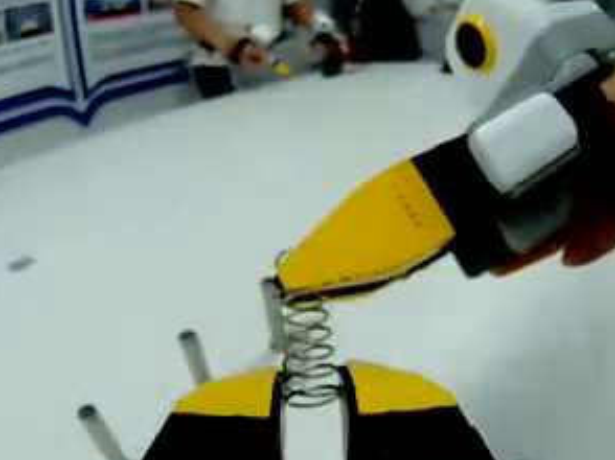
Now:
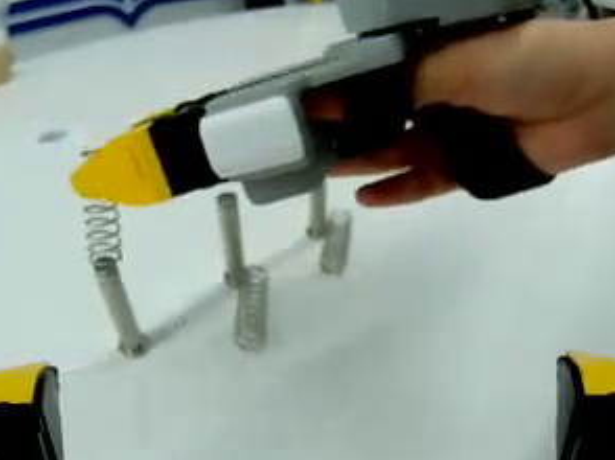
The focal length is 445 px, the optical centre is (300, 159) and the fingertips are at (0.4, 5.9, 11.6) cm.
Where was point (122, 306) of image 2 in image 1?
[108, 443]
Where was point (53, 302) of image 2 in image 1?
[45, 441]
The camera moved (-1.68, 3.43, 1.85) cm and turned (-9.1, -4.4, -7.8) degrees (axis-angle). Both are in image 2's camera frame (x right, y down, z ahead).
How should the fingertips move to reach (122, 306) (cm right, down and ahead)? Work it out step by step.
In image 1: (108, 443)
Lens distortion: too large to triangulate
Depth ≈ 18.8 cm
Right of the camera ≈ -8.3 cm
Down from the camera ≈ 6.9 cm
From the fingertips = (right, down, depth) - fingertips = (-8.3, 6.9, 18.8) - (0.4, 5.9, 11.6) = (-8.7, 1.0, 7.2) cm
Between the fingers? no
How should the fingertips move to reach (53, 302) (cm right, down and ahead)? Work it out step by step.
In image 1: (45, 441)
Lens distortion: too large to triangulate
Depth ≈ 23.1 cm
Right of the camera ≈ -15.0 cm
Down from the camera ≈ 8.7 cm
From the fingertips = (right, down, depth) - fingertips = (-15.0, 8.7, 23.1) - (0.4, 5.9, 11.6) = (-15.4, 2.8, 11.5) cm
Between the fingers? no
